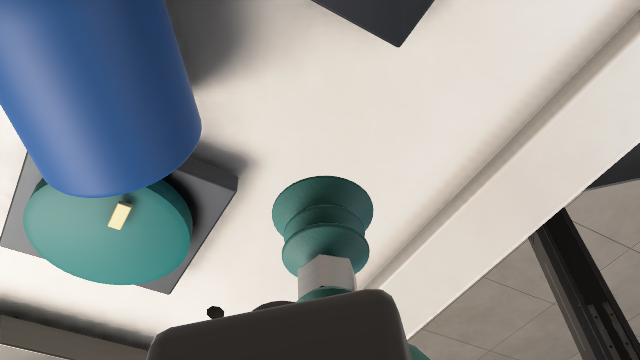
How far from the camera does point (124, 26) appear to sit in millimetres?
220

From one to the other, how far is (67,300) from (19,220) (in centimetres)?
11.3

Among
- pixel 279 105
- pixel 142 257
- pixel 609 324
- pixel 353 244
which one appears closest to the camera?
pixel 353 244

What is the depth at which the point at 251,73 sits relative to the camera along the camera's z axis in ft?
1.026

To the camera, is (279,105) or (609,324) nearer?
(279,105)

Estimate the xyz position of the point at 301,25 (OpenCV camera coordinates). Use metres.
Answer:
(-0.010, -0.083, 0.295)

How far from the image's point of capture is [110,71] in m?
0.223

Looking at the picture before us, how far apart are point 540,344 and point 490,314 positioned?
34.7 centimetres

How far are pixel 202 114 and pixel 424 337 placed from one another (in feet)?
6.777

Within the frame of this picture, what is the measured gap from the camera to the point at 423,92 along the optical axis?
0.327m

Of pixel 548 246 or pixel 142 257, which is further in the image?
pixel 548 246

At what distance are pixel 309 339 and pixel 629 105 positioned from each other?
0.323 m

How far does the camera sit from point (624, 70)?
1.004 feet

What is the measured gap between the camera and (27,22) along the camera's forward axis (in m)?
0.201

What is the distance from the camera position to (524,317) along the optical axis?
2.160 metres

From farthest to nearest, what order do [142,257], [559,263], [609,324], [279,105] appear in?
[559,263] > [609,324] > [142,257] > [279,105]

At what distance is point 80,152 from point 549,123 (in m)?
0.258

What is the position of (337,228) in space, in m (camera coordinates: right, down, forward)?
(0.004, 0.010, 0.119)

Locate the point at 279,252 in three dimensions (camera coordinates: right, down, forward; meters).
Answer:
(-0.030, 0.055, 0.414)

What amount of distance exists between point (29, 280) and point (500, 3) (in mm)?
384

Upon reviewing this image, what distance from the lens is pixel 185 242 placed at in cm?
35.2

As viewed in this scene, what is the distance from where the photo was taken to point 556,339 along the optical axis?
7.472 feet

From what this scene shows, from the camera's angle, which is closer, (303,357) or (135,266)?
(303,357)
